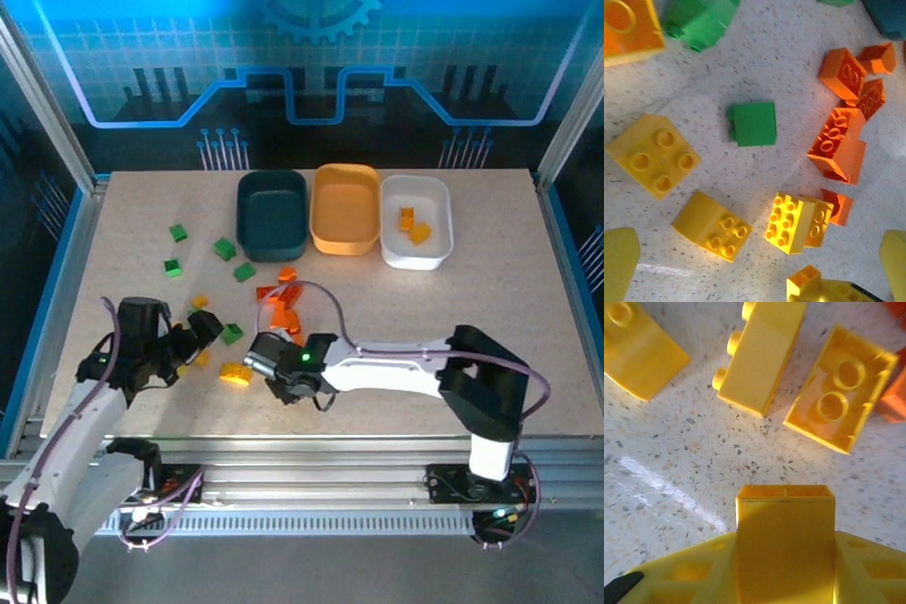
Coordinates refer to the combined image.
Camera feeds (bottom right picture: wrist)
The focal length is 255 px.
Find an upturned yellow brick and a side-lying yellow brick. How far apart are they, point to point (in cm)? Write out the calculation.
Upturned yellow brick: at (839, 390), depth ~ 11.2 cm
Side-lying yellow brick: at (761, 354), depth ~ 9.9 cm
Gap in the image plane ~ 3.5 cm
Depth gap = 11.2 - 9.9 = 1.3 cm
Distance = sqrt(gap in the image plane**2 + depth gap**2) = sqrt(3.5**2 + 1.3**2) = 3.7 cm
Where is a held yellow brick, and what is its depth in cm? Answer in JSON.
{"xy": [785, 526], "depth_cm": 7.9}
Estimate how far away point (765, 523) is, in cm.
7.9
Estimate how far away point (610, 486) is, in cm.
13.0
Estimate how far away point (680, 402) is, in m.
0.129
